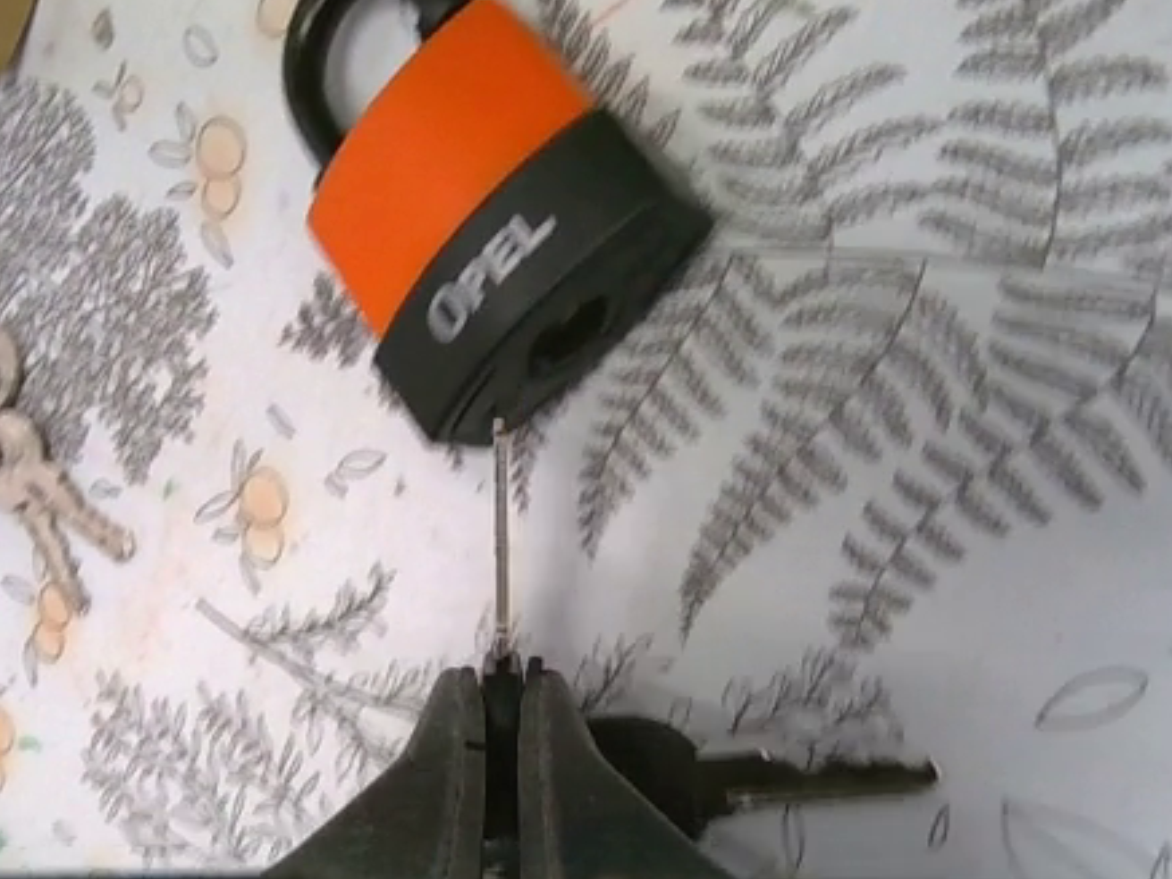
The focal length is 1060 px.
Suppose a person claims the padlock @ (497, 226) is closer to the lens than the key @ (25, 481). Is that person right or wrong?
Right.
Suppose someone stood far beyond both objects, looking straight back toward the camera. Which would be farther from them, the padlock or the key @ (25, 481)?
The padlock.
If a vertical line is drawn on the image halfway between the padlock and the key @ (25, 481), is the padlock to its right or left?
Right.
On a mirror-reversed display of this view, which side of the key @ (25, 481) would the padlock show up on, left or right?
Left.
